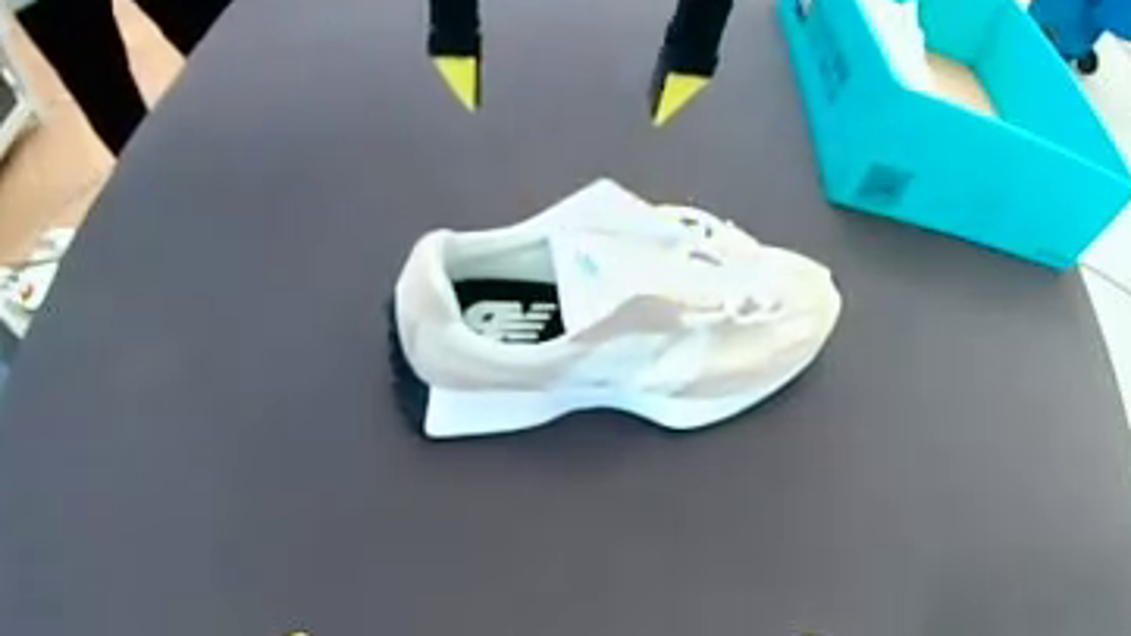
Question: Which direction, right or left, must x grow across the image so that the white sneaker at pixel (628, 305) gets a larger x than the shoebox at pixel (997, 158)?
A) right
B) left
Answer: B) left

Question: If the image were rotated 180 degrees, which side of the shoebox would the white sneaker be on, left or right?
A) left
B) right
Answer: B) right

